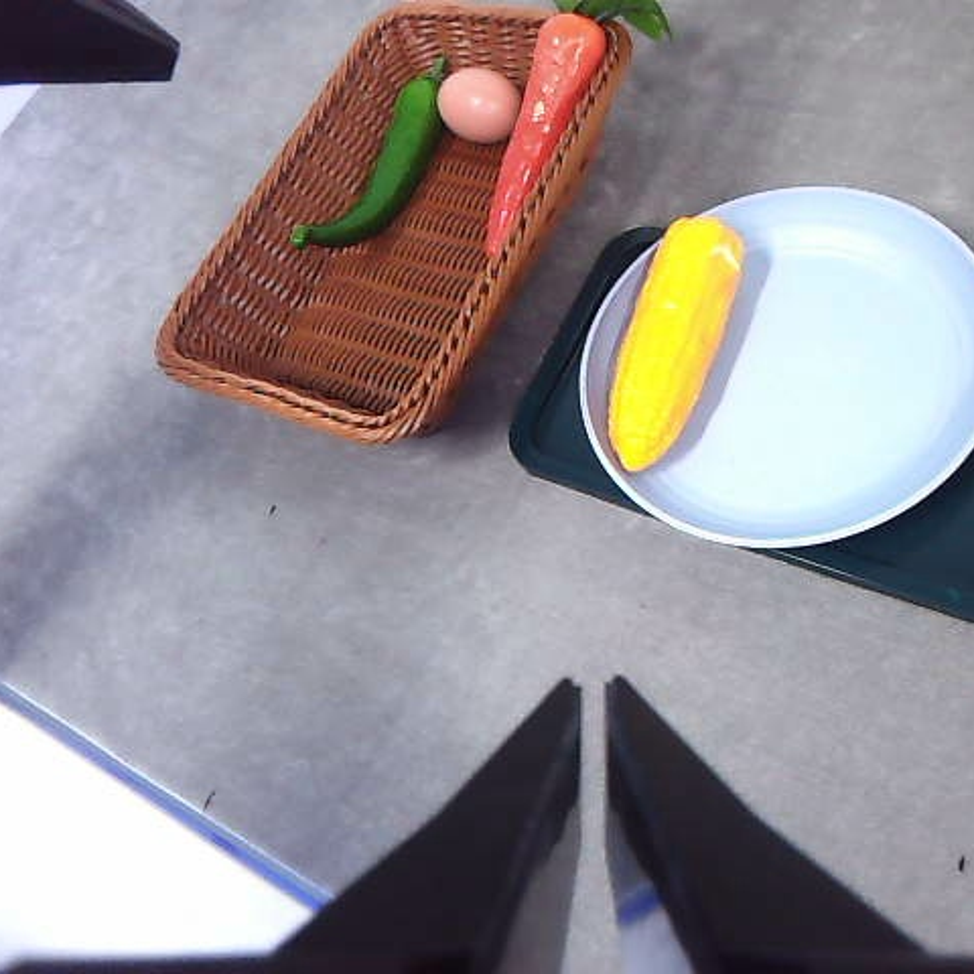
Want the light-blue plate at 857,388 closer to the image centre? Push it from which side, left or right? right
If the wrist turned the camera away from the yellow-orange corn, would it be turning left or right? left
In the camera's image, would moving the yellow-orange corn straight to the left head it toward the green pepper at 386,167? yes
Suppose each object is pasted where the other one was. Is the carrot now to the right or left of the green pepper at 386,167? left
